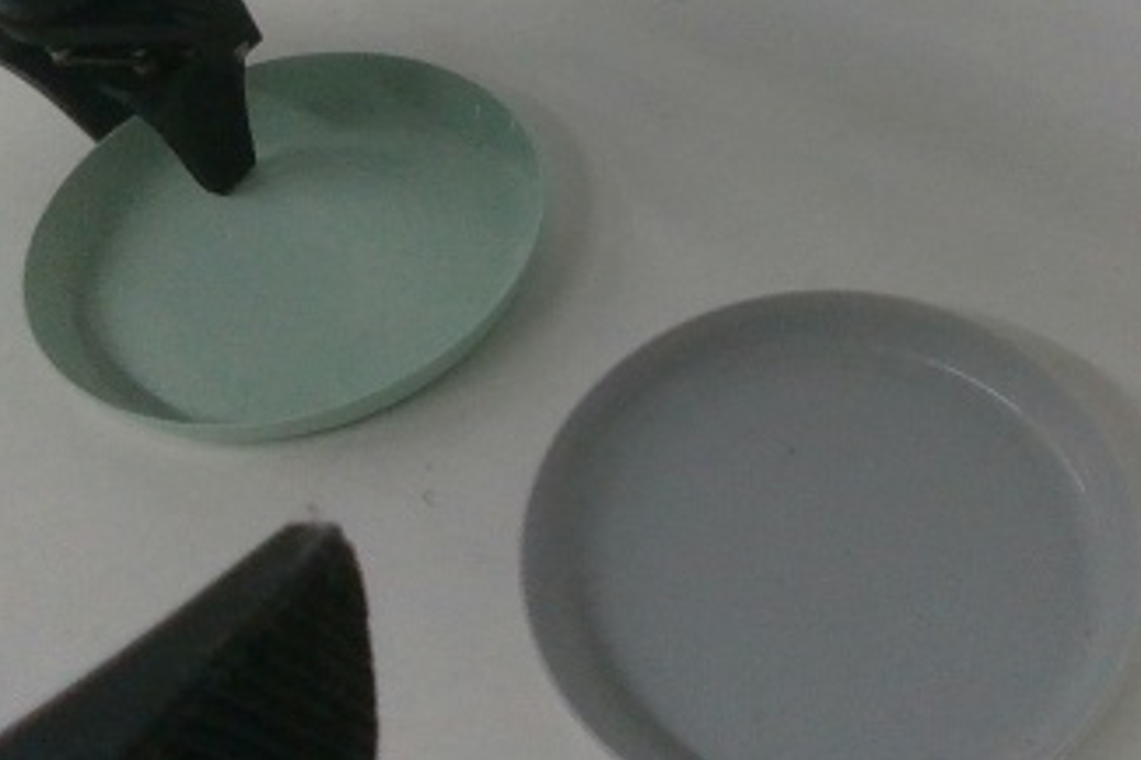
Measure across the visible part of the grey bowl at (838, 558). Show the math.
Actual size ≈ 18.8 cm
Edges: (547, 458), (1129, 670)
Size in pixels = √((1129 − 547)² + (670 − 458)²) = 619 px
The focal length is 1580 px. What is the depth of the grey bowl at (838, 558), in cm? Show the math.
Distance from the camera = focal length × actual size / size in pixels = 1580 × 18.8 / 619 = 48.0 cm
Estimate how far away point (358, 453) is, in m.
0.527
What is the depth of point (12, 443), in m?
0.535
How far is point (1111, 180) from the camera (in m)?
0.603
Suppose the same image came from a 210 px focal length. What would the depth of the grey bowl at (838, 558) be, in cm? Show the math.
Distance from the camera = focal length × actual size / size in pixels = 210 × 18.8 / 619 = 6.4 cm
